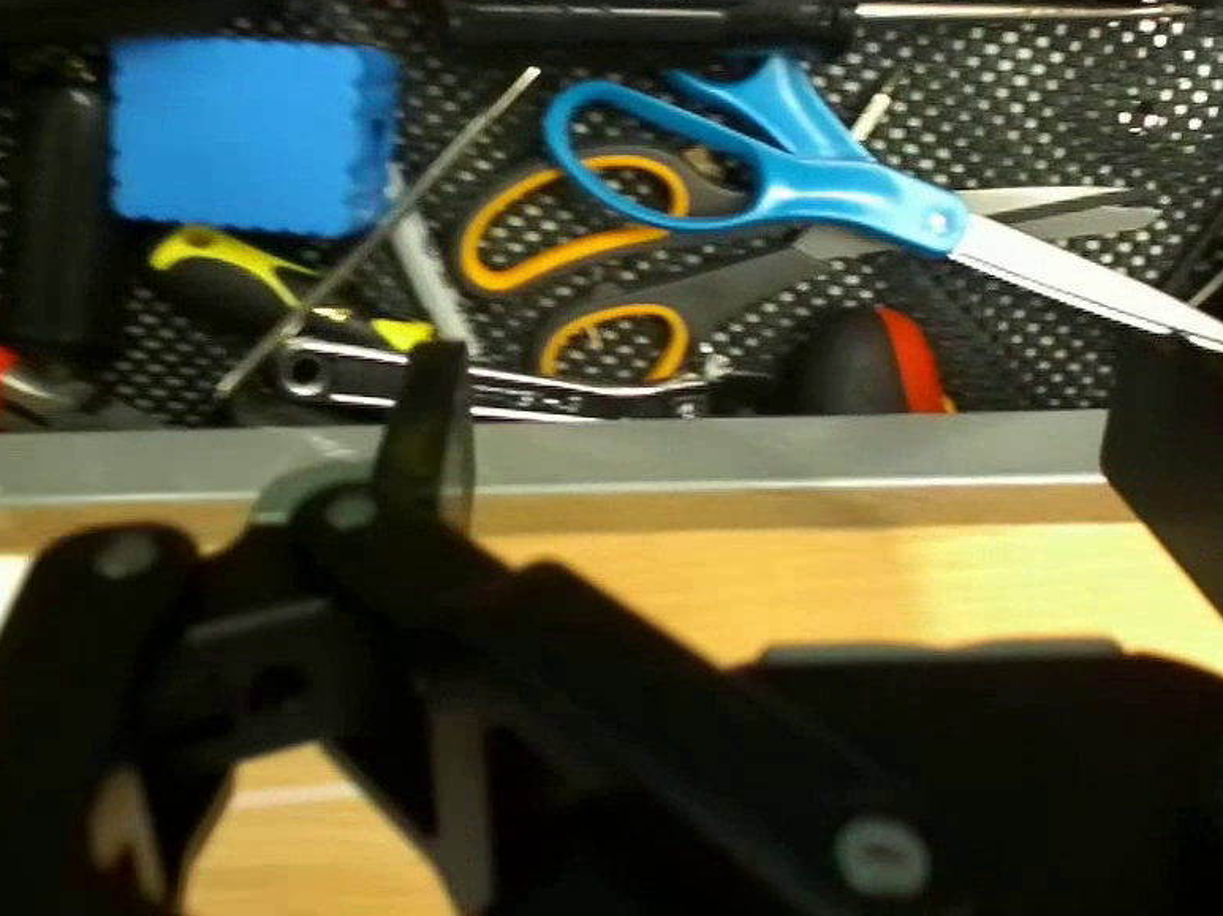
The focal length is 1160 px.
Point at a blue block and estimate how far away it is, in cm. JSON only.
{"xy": [253, 140], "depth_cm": 29.2}
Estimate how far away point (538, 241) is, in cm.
33.5
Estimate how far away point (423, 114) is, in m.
0.32
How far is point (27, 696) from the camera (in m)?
0.09
